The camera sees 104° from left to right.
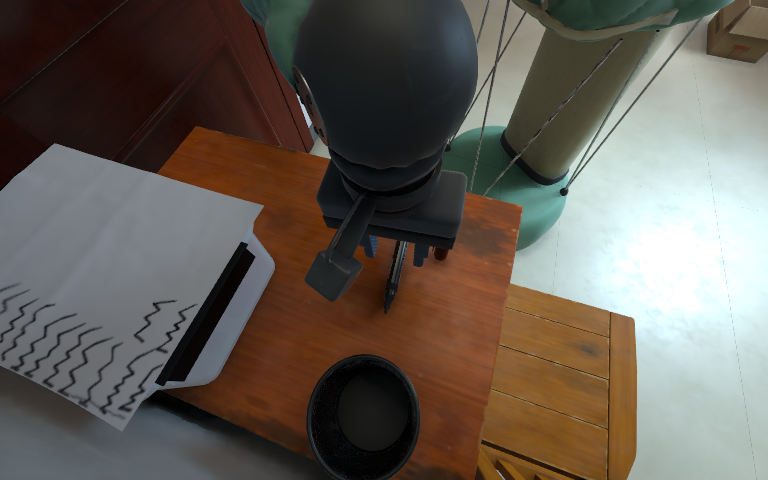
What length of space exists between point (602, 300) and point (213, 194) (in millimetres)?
1314

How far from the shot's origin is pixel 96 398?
0.239 meters

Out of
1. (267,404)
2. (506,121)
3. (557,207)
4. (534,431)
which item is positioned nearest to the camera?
(267,404)

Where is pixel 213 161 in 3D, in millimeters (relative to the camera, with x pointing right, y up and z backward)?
(-284, 131, -505)

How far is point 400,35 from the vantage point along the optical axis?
4.27 inches

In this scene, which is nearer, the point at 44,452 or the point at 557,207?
the point at 44,452

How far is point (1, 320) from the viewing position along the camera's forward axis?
0.901 feet

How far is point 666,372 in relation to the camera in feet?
3.335

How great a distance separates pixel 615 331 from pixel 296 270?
0.713 metres

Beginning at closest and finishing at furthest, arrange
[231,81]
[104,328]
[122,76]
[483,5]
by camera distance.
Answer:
[104,328] < [122,76] < [231,81] < [483,5]

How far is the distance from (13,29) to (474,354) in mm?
878

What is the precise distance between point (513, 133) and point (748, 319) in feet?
3.477

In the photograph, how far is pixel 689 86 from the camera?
159.2 cm

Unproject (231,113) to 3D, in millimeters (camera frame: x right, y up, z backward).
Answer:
(-495, 411, -983)

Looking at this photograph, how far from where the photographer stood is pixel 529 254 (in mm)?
1229

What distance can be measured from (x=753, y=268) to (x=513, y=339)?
47.79 inches

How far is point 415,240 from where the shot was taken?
253 millimetres

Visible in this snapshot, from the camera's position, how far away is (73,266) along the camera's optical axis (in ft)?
0.962

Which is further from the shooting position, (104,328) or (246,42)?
(246,42)

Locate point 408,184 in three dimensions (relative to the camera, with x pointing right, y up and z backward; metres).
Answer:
(0.015, 0.034, -0.186)

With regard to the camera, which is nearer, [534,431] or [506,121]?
[534,431]

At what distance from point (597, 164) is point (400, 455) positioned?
1602 mm

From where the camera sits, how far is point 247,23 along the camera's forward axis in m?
0.948
